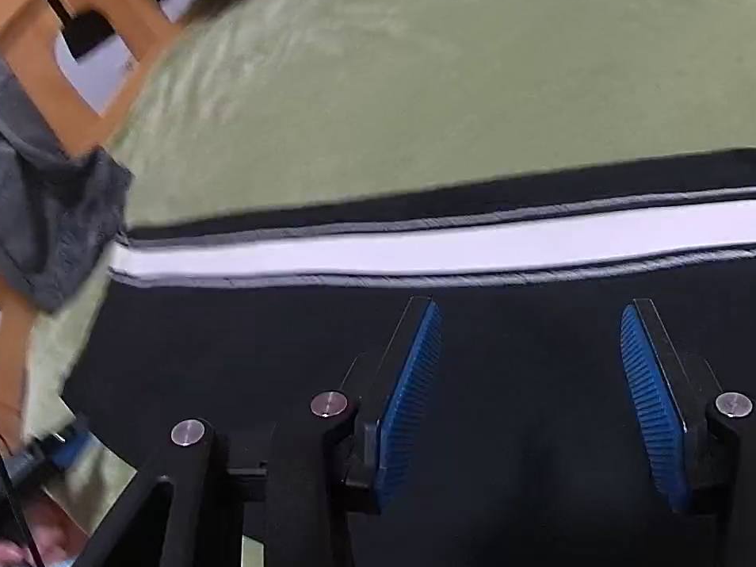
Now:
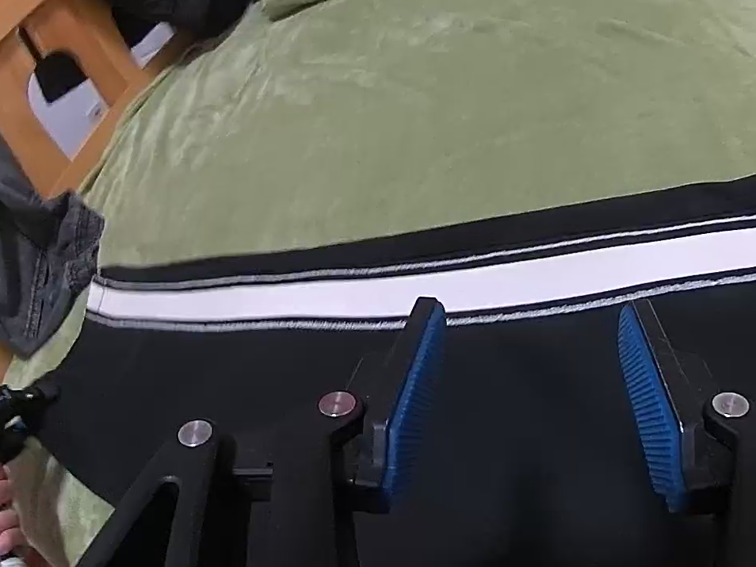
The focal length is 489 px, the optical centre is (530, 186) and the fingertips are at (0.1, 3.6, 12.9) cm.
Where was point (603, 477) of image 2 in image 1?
[614, 453]
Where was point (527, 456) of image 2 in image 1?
[534, 427]
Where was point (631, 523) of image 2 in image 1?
[638, 503]
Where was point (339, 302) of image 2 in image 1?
[362, 258]
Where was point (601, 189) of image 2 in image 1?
[633, 148]
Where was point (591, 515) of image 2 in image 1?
[598, 491]
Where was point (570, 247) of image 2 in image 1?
[599, 208]
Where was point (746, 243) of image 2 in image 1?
out of view
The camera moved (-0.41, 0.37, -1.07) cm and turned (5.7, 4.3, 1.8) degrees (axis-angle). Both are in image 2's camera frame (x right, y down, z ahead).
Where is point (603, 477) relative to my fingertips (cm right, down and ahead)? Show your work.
Match in image 1: (614, 453)
Lens distortion: too large to triangulate
Depth: about 19.5 cm
Right of the camera: about 3.4 cm
Down from the camera: about 13.4 cm
From the fingertips = (right, down, depth) - fingertips = (3.4, 13.4, 19.5) - (0.1, 3.6, 12.9) = (3.3, 9.8, 6.6) cm
Between the fingers? no
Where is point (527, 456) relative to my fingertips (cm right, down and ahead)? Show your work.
Match in image 1: (534, 427)
Lens distortion: too large to triangulate
Depth: about 20.9 cm
Right of the camera: about -0.2 cm
Down from the camera: about 12.9 cm
From the fingertips = (right, down, depth) - fingertips = (-0.2, 12.9, 20.9) - (0.1, 3.6, 12.9) = (-0.3, 9.3, 8.0) cm
Between the fingers? no
